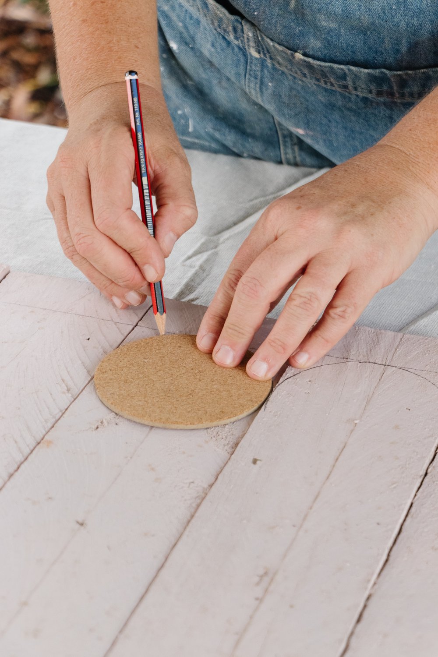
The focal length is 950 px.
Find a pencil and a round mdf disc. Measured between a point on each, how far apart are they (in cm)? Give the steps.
Pencil: pixel (144, 185), depth ≈ 56.2 cm
Round mdf disc: pixel (176, 385), depth ≈ 53.2 cm
Gap in the image plane ≈ 11.8 cm
Depth gap = 56.2 − 53.2 = 3.0 cm
Straight-line distance = √(gap in the image plane² + depth gap²) = √(11.8² + 3.0²) = 12.2 cm
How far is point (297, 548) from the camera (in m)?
0.449
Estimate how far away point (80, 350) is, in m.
0.563
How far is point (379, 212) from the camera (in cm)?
54.0
